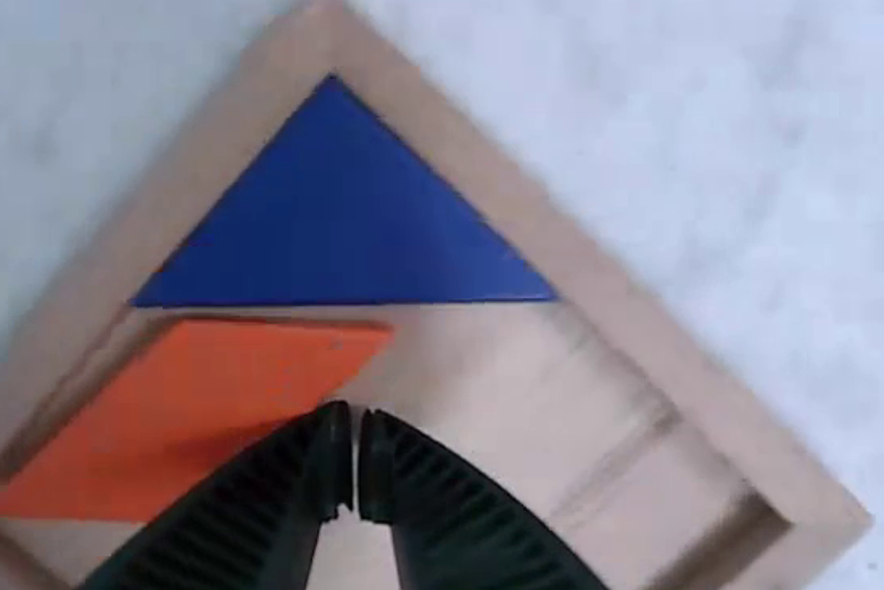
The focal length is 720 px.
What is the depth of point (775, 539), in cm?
12.7
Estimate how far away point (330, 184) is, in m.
0.12
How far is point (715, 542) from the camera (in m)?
0.13
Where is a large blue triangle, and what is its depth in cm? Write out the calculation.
Position in the image: (338, 218)
Endpoints: (341, 82), (344, 303)
Size in the image = sqrt((344 - 341)^2 + (303 - 82)^2) = 221 px
Real size ≈ 3.5 cm
Distance = focal length * real size / size in the image = 720 * 3.5 / 221 = 11.4 cm
